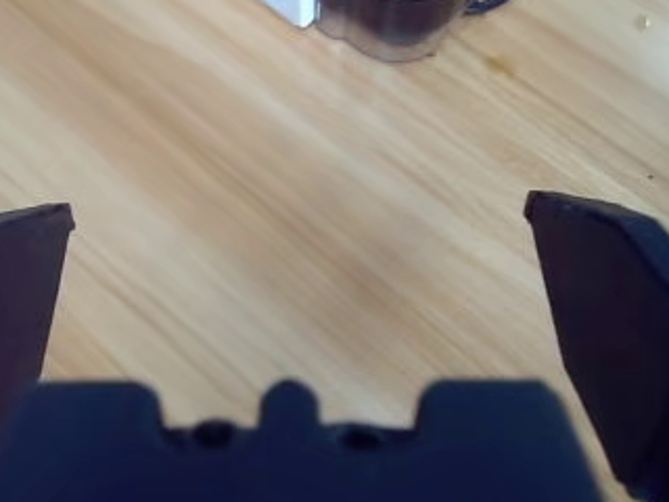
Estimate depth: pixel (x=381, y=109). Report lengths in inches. 13.9 in
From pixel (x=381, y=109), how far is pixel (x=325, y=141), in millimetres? 37 mm
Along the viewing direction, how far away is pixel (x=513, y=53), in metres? 0.364 m
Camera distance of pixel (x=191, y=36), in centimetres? 35.8 cm
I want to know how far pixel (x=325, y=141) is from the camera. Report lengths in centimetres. 34.6 cm
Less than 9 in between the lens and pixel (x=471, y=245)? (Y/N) N
